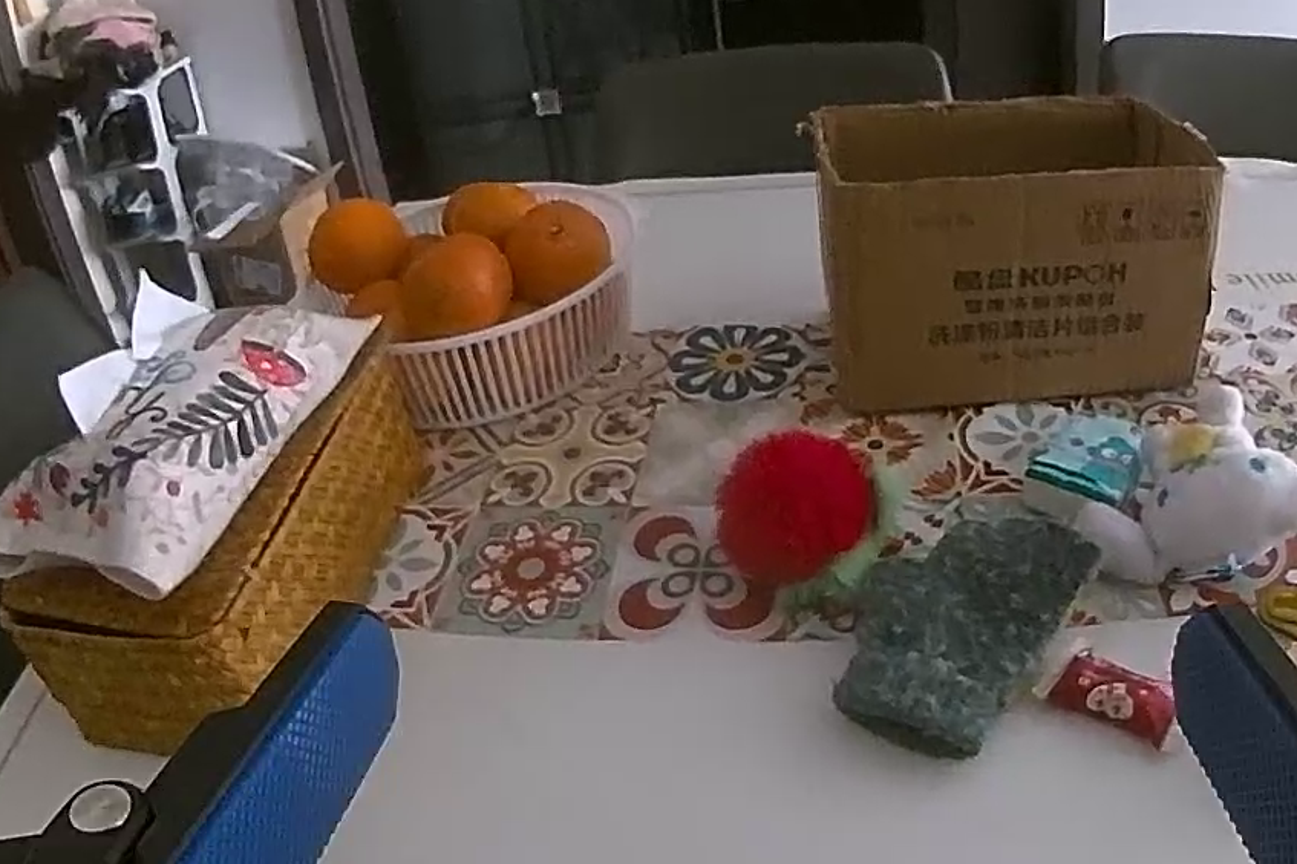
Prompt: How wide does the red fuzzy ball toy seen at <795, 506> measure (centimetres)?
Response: ~9.2 cm

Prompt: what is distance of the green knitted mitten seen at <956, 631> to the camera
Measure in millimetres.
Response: ~402 mm

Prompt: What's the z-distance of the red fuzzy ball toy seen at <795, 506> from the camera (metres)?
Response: ~0.435 m

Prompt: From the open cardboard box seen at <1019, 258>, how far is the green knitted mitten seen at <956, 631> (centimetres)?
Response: ~22.1 cm

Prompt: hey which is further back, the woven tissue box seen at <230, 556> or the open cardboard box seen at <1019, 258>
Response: The open cardboard box

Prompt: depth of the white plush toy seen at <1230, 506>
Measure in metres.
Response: ~0.410 m

